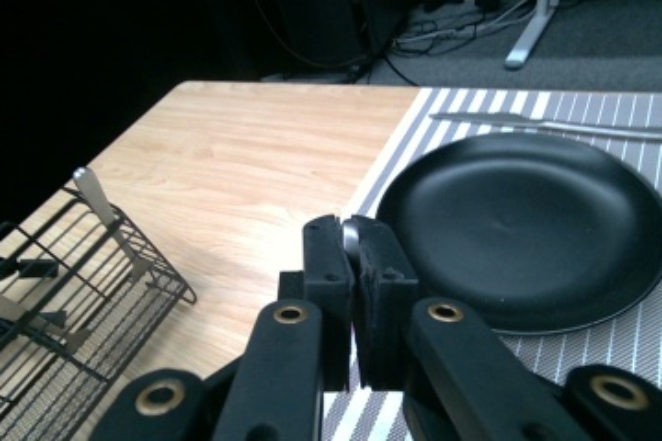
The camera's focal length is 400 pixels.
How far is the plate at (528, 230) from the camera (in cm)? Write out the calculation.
Real size ~ 20.9 cm
Opposite edges: (420, 158), (642, 297)
Size in pixels = sqrt((642 - 420)**2 + (297 - 158)**2) = 262 px
Depth = focal length * real size / size in pixels = 400 * 20.9 / 262 = 31.9 cm
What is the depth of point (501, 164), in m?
0.39
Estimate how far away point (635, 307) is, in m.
0.28
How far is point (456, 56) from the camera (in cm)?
187.0
